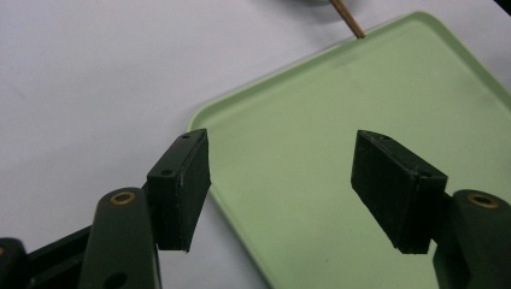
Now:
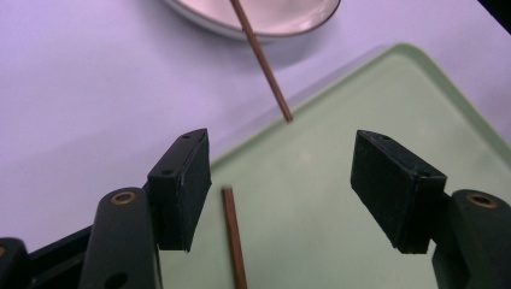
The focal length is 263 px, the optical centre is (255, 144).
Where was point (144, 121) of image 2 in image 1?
[246, 42]
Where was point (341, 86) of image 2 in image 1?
[375, 36]
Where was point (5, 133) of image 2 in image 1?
[169, 38]
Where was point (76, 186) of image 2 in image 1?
[211, 72]
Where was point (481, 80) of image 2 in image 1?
[485, 45]
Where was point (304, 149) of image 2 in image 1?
[350, 72]
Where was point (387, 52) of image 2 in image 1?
[408, 17]
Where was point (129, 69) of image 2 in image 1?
[233, 11]
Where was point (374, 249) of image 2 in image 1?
[401, 140]
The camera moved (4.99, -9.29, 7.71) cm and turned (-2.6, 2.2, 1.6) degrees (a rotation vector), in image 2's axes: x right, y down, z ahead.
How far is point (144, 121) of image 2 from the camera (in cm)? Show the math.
Same point in image 1: (246, 42)
Lens distortion: small
Without the rotation = (246, 42) rotated by (2.6, -2.2, -1.6) degrees = (233, 28)
Parallax in y = 28 − 121 = -93 px
Pixels from centre = 28 − 144 = -116 px
Depth = (focal length × move down − pixels from centre × move ahead) / parallax = (263 × (-9.29) − (-116) × 7.71) / (-93) = (-2443.27 − (-894.36)) / (-93) = -1548.91 / (-93) = 16.7 cm
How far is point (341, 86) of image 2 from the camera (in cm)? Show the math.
Same point in image 1: (375, 36)
Lens distortion: small
Without the rotation = (375, 36) rotated by (2.6, -2.2, -1.6) degrees = (362, 20)
Parallax in y = 20 − 86 = -66 px
Pixels from centre = 20 − 144 = -124 px
Depth = (focal length × move down − pixels from centre × move ahead) / parallax = (263 × (-9.29) − (-124) × 7.71) / (-66) = (-2443.27 − (-956.04)) / (-66) = -1487.23 / (-66) = 22.5 cm
